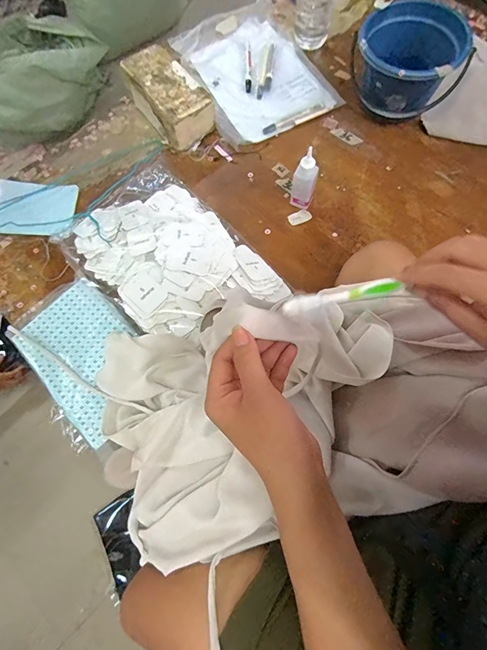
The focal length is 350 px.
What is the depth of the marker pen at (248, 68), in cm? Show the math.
Opposite edges: (248, 44), (248, 93)
True size across the line of sight ~ 11.1 cm
Size in the image = 93 - 44 = 49 px
Distance = focal length * true size / size in the image = 350 * 11.1 / 49 = 79.3 cm
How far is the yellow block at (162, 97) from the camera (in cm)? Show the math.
Opposite edges: (135, 52), (203, 138)
True size across the line of sight ~ 22.4 cm
Size in the image = sqrt((203 - 135)**2 + (138 - 52)**2) = 110 px
Distance = focal length * true size / size in the image = 350 * 22.4 / 110 = 71.3 cm
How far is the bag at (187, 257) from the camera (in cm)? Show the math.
Opposite edges: (139, 164), (276, 302)
True size across the line of sight ~ 34.7 cm
Size in the image = sqrt((276 - 139)**2 + (302 - 164)**2) = 194 px
Distance = focal length * true size / size in the image = 350 * 34.7 / 194 = 62.6 cm
